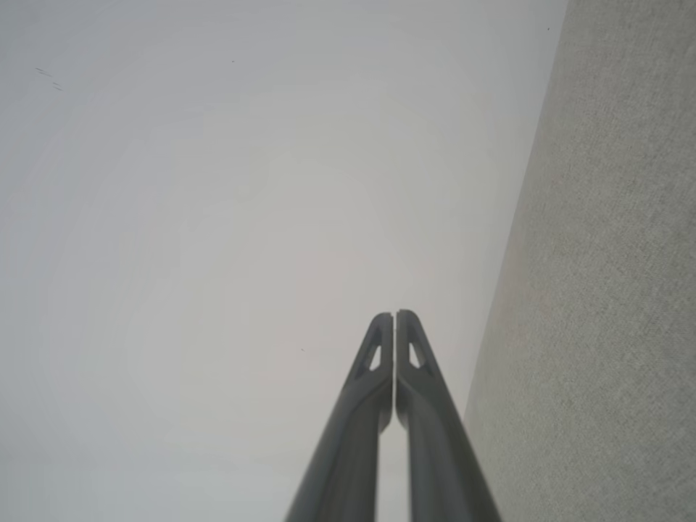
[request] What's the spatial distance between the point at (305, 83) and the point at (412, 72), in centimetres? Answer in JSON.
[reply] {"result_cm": 13.5}
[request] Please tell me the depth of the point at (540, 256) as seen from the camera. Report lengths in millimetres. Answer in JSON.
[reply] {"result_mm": 305}
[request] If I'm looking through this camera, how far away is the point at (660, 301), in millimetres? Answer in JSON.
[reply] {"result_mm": 159}
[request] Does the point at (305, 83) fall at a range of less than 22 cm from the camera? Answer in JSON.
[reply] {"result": false}
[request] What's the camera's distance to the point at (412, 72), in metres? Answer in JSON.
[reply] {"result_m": 0.443}
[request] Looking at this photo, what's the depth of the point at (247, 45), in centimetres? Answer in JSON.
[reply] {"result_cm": 44.6}
